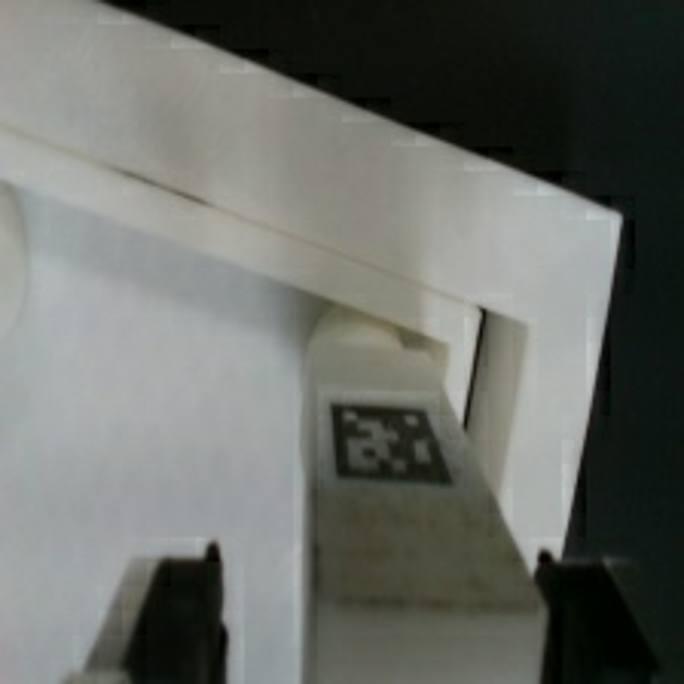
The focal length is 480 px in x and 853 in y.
The distance between the lens and the surface at (154,322) is 14.5 cm.
The surface at (465,68) lies at roughly 14.1 cm from the camera.
The depth at the surface at (480,377) is 13.6 cm.
In this image, the depth of the surface at (279,196) is roughly 11.5 cm.
Weighing the surface at (514,377) against the surface at (41,520) for camera distance, the nearer is the surface at (514,377).
